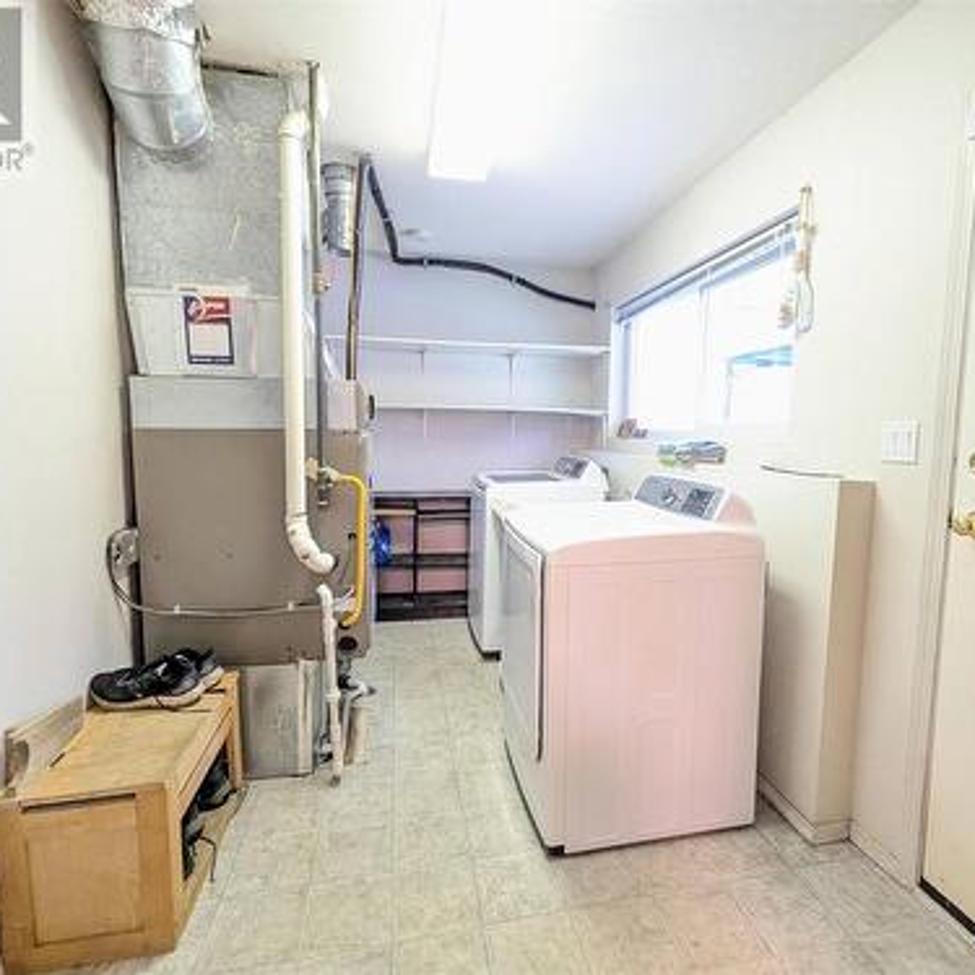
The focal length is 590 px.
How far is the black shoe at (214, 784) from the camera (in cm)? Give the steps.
Edge pixels: (226, 759), (200, 810)
Real span across the line of sight ≈ 18.1 cm
Span in the image = √((226 - 200)² + (810 - 759)²) = 57 px
Depth = focal length · real span / span in the image = 590 · 18.1 / 57 = 187.4 cm
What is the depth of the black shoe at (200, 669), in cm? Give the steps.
Edge pixels: (187, 647), (210, 688)
Real span across the line of sight ≈ 15.3 cm
Span in the image = √((210 - 187)² + (688 - 647)²) = 47 px
Depth = focal length · real span / span in the image = 590 · 15.3 / 47 = 192.1 cm
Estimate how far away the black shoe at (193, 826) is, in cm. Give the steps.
Edge pixels: (194, 802), (193, 844)
Real span across the line of sight ≈ 11.9 cm
Span in the image = √((194 - 193)² + (844 - 802)²) = 42 px
Depth = focal length · real span / span in the image = 590 · 11.9 / 42 = 167.2 cm
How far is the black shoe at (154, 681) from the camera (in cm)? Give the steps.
Edge pixels: (88, 700), (202, 673)
Real span across the line of sight ≈ 34.4 cm
Span in the image = √((202 - 88)² + (700 - 673)²) = 117 px
Depth = focal length · real span / span in the image = 590 · 34.4 / 117 = 173.5 cm
